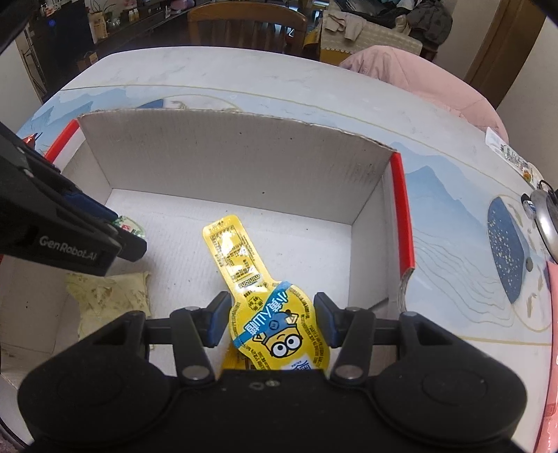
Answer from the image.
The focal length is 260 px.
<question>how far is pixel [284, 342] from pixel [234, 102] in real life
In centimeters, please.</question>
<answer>34 cm</answer>
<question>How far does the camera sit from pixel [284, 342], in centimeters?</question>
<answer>13 cm</answer>
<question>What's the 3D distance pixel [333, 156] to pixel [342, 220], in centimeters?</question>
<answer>8 cm</answer>
